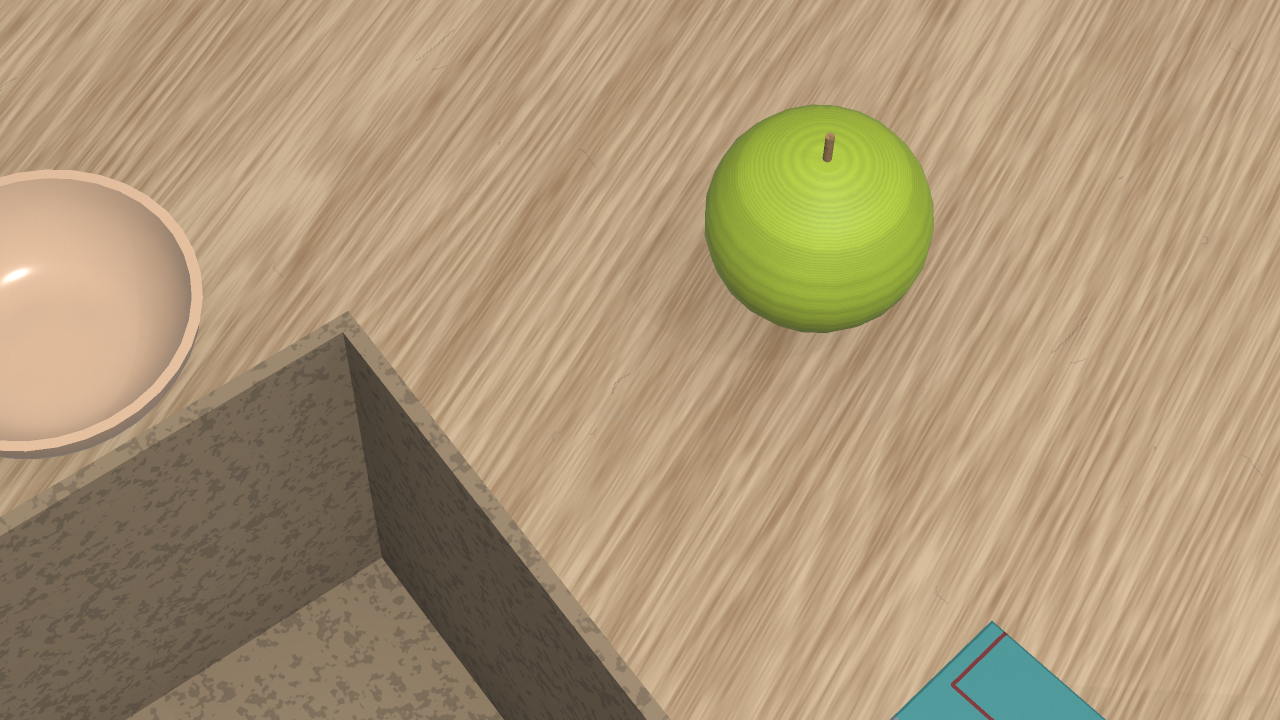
viewer distance to the surface at <366, 285> (centimeters) = 70.2
lens-to-surface at <144, 673> distance (centimeters) = 61.8
camera depth of the surface at <185, 417> (centimeters) = 54.3
distance camera to the surface at <887, 597> (centimeters) = 65.5
